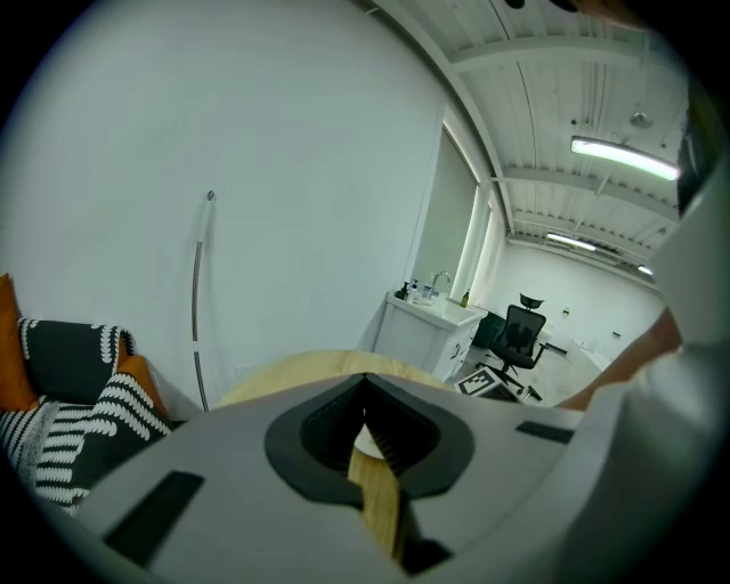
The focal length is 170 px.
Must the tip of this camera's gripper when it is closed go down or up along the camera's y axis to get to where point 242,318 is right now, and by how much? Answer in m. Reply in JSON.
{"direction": "down", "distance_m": 0.059}

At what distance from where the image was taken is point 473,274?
265.5 cm

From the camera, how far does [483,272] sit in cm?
313.1

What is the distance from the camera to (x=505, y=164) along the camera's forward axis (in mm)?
1787

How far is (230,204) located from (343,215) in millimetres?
485

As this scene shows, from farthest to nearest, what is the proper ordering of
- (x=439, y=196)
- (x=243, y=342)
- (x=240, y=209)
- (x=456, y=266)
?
(x=456, y=266), (x=439, y=196), (x=243, y=342), (x=240, y=209)

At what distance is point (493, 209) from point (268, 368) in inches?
155.88

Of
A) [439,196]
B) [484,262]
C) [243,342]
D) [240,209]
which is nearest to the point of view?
[240,209]

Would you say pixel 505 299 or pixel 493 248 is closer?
pixel 493 248

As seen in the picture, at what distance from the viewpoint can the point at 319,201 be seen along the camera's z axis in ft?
2.265

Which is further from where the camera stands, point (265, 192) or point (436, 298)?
point (436, 298)

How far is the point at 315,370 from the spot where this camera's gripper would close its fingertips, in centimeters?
38.5

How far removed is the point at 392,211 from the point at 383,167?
0.262 meters

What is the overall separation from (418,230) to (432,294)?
0.568 metres

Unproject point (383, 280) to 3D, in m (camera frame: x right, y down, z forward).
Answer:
(0.123, -0.077, 1.099)

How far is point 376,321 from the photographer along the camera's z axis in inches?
46.46

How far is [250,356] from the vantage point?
0.693 m

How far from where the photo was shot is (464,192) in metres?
1.833

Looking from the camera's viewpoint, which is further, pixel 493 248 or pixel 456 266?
pixel 493 248

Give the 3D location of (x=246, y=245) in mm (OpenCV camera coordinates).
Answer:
(-443, -174, 566)

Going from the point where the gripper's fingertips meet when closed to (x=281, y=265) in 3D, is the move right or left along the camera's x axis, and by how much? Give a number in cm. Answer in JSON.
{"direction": "left", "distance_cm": 35.6}

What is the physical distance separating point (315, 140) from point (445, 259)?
1.771 metres

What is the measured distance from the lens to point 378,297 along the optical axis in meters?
1.113

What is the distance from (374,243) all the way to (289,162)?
589mm

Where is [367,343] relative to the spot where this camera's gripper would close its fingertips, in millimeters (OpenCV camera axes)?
(15, 315, 1080)

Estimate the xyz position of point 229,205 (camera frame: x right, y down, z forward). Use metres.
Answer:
(-0.477, -0.305, 0.482)

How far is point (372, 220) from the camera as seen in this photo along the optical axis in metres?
0.902
